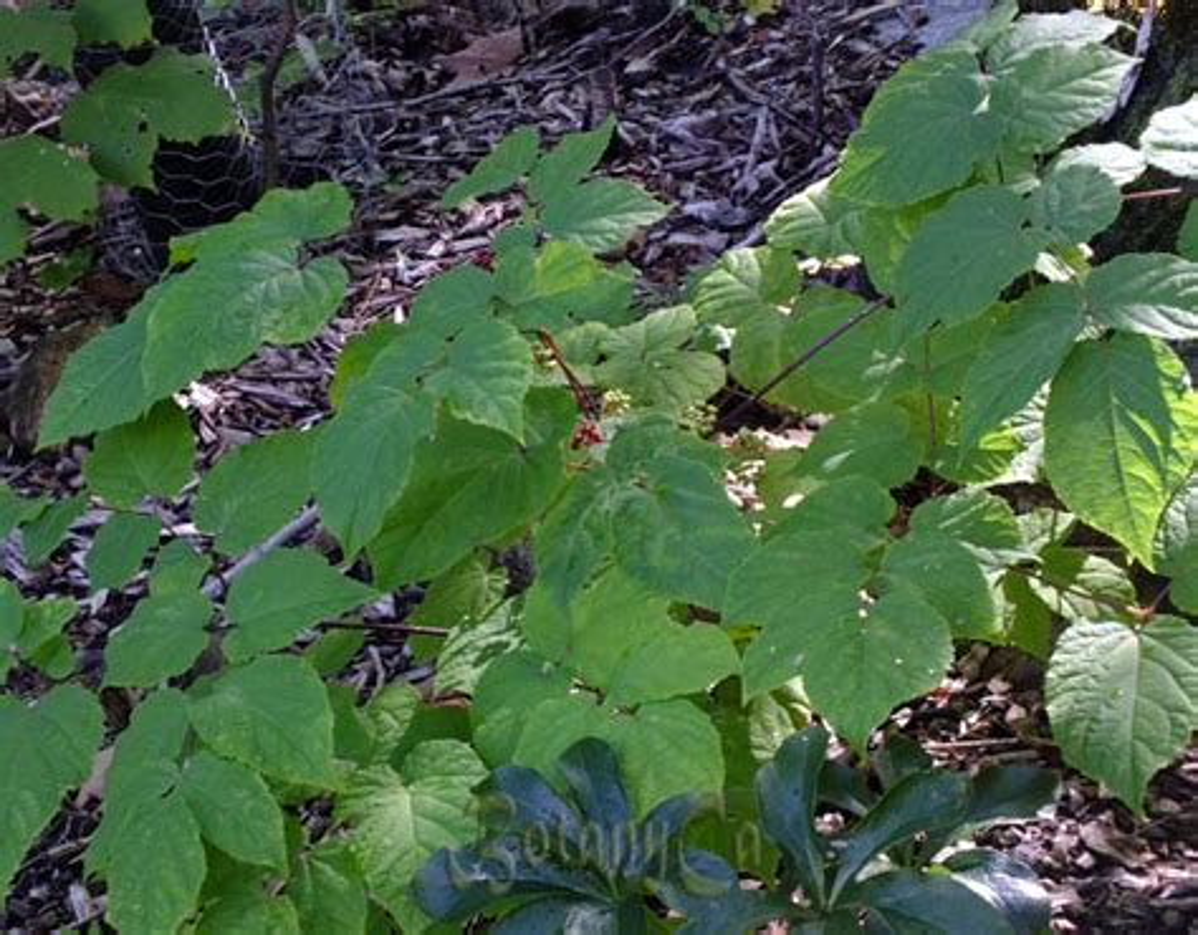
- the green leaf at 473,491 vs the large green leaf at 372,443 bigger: the green leaf
